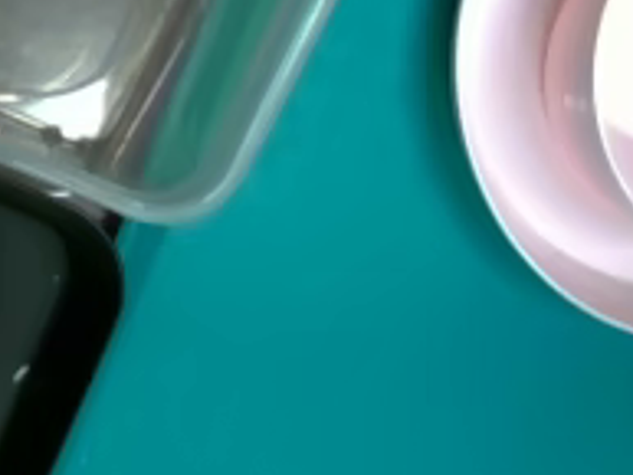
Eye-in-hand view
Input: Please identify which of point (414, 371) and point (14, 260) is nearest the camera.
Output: Point (14, 260)
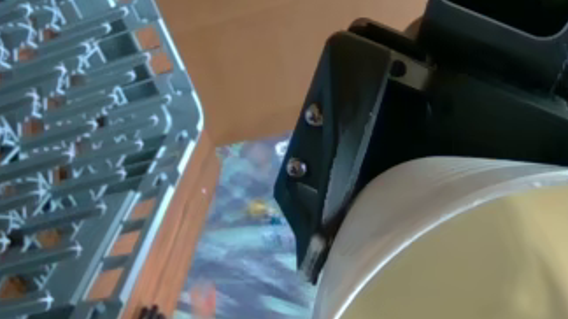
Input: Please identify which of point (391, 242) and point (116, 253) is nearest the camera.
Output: Point (391, 242)
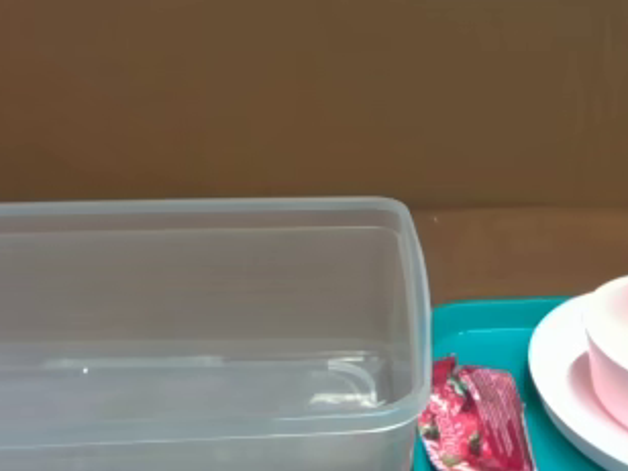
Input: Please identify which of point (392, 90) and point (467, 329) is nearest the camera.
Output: Point (467, 329)
